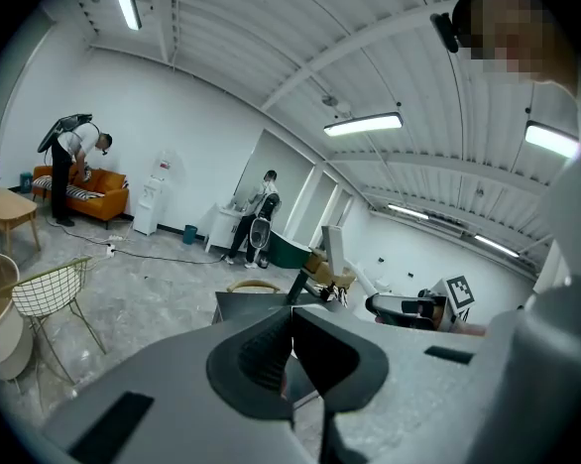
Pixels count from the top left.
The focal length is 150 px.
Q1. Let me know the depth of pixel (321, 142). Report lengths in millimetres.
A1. 2983 mm

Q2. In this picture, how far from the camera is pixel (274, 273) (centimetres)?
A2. 269.7 cm

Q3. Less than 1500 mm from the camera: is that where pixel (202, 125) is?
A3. no

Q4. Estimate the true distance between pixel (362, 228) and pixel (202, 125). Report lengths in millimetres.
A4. 5161 mm

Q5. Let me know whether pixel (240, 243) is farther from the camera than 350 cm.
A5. no

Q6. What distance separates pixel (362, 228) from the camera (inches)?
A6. 192.8 in

